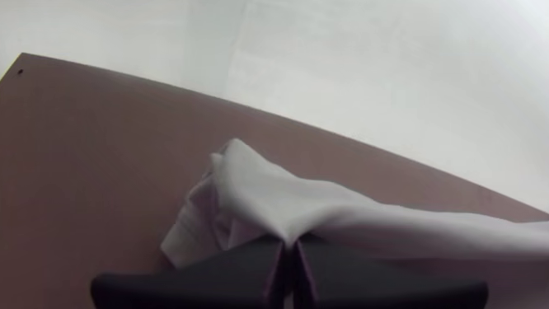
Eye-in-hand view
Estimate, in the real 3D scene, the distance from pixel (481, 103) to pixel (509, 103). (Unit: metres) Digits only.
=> 0.055
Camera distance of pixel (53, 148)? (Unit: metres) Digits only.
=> 0.178
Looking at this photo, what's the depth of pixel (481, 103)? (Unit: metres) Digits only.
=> 0.345
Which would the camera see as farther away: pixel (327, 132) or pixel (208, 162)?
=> pixel (327, 132)
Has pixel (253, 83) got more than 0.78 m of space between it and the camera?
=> Nope.
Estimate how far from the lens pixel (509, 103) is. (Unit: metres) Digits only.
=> 0.331
